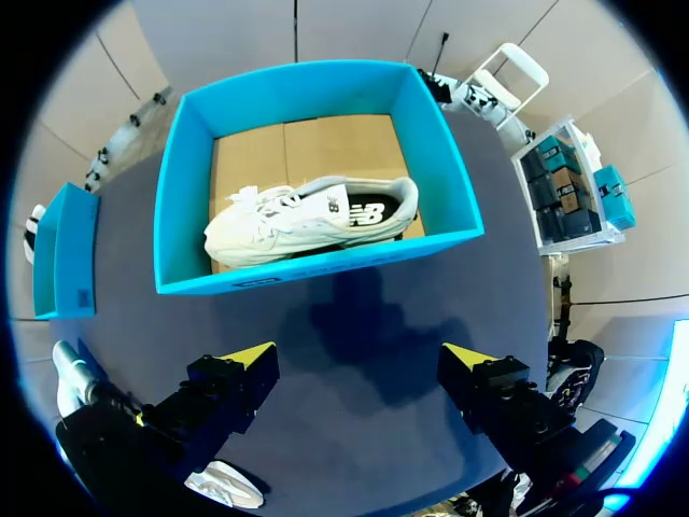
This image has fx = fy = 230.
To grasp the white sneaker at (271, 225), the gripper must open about 0.075 meters.
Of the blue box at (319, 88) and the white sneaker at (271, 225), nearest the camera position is the white sneaker.
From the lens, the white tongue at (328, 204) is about 0.244 meters away.
